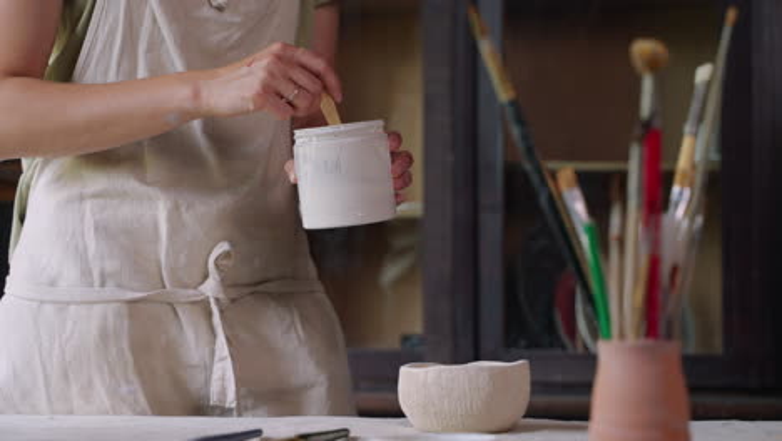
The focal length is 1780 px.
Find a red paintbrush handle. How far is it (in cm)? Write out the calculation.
Position in the image: (652, 226)
Endpoints: (652, 127), (654, 338)
Size in the image = √((654 − 652)² + (338 − 127)²) = 211 px
Actual size ≈ 15.4 cm
Depth = focal length × actual size / size in the image = 1780 × 15.4 / 211 = 129.9 cm
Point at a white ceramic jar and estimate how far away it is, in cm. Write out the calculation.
Position in the image: (345, 176)
Endpoints: (340, 126), (348, 226)
Size in the image = √((348 − 340)² + (226 − 126)²) = 100 px
Actual size ≈ 10.1 cm
Depth = focal length × actual size / size in the image = 1780 × 10.1 / 100 = 179.8 cm
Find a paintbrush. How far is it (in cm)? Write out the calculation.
Position in the image: (702, 171)
Endpoints: (672, 328), (732, 7)
Size in the image = √((732 − 672)² + (328 − 7)²) = 327 px
Actual size ≈ 24.8 cm
Depth = focal length × actual size / size in the image = 1780 × 24.8 / 327 = 135.0 cm
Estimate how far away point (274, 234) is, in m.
1.992
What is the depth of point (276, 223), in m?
1.999
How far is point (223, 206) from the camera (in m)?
1.937
